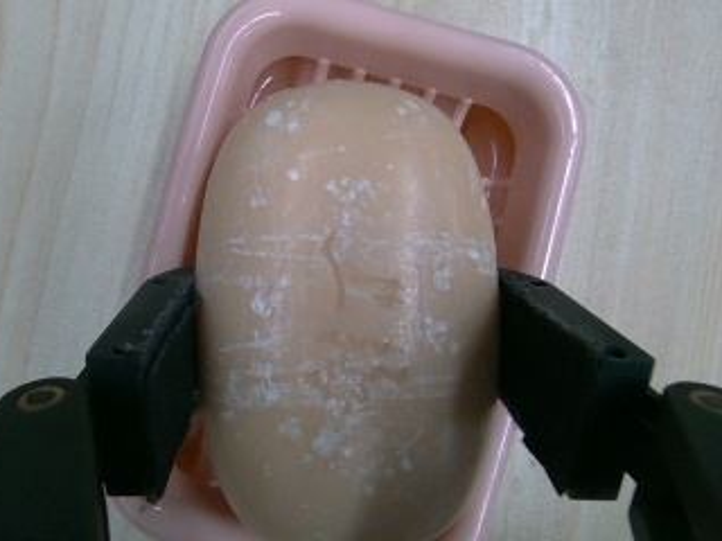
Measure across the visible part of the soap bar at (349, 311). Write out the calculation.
Actual size ≈ 5.0 cm
Edges: (201, 311), (497, 311)
Apparent size = 497 - 201 = 296 px
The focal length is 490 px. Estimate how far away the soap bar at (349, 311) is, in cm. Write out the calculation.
Distance = focal length * actual size / apparent size = 490 * 5.0 / 296 = 8.3 cm
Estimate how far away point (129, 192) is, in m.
0.133
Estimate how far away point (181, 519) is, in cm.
9.5
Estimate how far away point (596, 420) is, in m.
0.068
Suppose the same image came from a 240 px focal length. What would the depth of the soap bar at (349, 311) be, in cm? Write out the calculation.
Distance = focal length * actual size / apparent size = 240 * 5.0 / 296 = 4.1 cm
